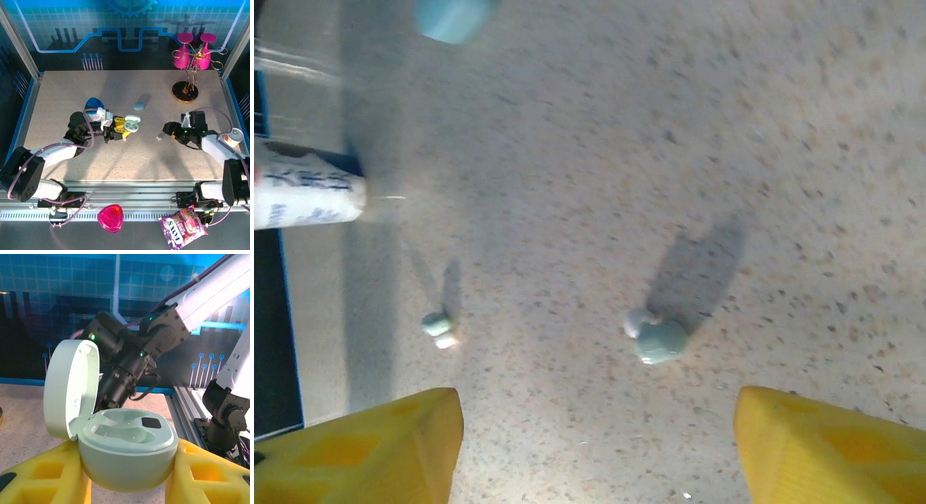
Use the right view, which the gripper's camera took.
the printed white cylinder seen at (307, 199) distance to camera: 338 mm
the printed white cylinder seen at (307, 199) side-to-side offset: left by 239 mm
